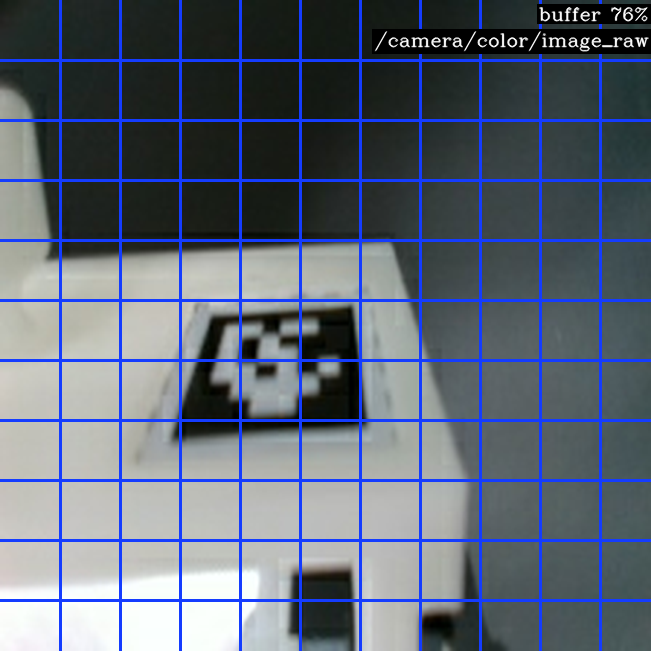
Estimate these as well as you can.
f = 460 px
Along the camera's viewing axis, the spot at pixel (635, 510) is 144mm out.
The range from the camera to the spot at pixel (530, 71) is 117mm.
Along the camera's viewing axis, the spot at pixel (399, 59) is 117mm out.
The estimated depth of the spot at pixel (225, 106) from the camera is 119mm.
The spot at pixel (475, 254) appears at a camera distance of 127mm.
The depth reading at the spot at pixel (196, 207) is 124mm.
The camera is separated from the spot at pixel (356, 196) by 123mm.
